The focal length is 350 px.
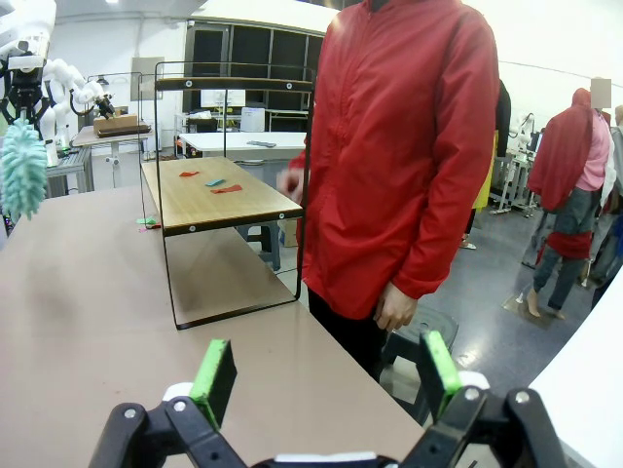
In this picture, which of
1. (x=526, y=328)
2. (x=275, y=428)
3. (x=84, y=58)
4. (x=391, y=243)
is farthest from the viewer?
(x=84, y=58)

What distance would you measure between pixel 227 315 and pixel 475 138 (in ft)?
1.537

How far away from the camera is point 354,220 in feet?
2.005

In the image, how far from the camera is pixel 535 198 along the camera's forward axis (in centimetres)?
445.6

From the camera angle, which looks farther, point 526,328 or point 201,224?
point 526,328

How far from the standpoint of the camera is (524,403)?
82mm

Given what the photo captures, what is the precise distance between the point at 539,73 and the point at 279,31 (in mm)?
4913

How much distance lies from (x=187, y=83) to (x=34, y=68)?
19.18 inches

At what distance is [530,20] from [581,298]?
4.631 meters

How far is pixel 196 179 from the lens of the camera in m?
0.611

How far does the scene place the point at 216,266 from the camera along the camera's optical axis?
2.176ft

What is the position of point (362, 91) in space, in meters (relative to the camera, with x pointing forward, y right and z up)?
(0.554, 0.086, 0.262)

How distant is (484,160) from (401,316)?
0.980ft

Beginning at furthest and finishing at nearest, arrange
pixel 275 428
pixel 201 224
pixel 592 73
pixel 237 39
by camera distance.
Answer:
1. pixel 237 39
2. pixel 592 73
3. pixel 201 224
4. pixel 275 428

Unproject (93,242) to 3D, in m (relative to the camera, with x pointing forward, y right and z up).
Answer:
(0.699, -0.503, 0.006)

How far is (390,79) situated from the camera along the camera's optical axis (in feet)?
1.694

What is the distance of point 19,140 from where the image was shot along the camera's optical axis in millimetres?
337

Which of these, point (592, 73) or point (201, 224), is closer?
point (201, 224)

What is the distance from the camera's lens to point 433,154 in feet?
1.760

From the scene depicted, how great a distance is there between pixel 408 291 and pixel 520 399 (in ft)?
1.631

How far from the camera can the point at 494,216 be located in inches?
151.07

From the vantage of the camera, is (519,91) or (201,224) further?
(519,91)

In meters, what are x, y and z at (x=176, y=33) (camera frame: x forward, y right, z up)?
(5.150, -2.429, 3.786)
